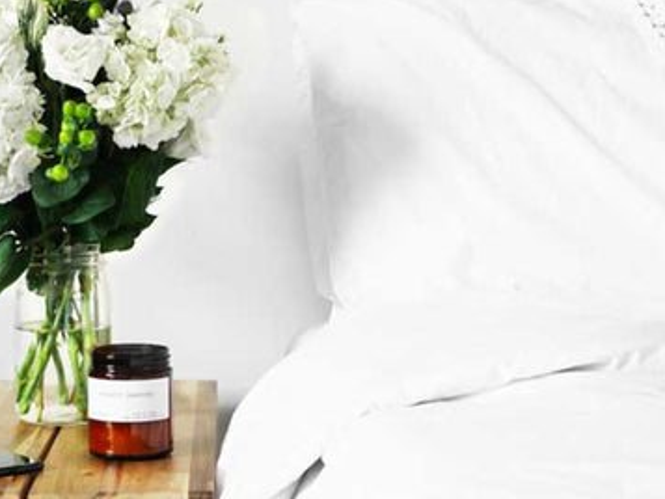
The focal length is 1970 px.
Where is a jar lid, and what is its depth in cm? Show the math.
Location: (131, 358)
Edge pixels: (92, 358), (170, 358)
Size in the image = 170 − 92 = 78 px
True size ≈ 6.7 cm
Distance = focal length × true size / size in the image = 1970 × 6.7 / 78 = 169.2 cm
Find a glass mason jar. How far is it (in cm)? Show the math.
Location: (58, 334)
Edge pixels: (45, 423), (75, 244)
Size in the image = √((75 − 45)² + (423 − 244)²) = 181 px
True size ≈ 16.5 cm
Distance = focal length × true size / size in the image = 1970 × 16.5 / 181 = 179.6 cm
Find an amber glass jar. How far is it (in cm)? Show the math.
Location: (129, 401)
Edge pixels: (129, 345), (129, 458)
Size in the image = 458 − 345 = 113 px
True size ≈ 9.6 cm
Distance = focal length × true size / size in the image = 1970 × 9.6 / 113 = 167.4 cm
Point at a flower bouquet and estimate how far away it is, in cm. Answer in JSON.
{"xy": [41, 142], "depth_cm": 167.8}
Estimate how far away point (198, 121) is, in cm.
176.5
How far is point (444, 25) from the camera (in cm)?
194.0
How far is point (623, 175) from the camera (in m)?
1.850
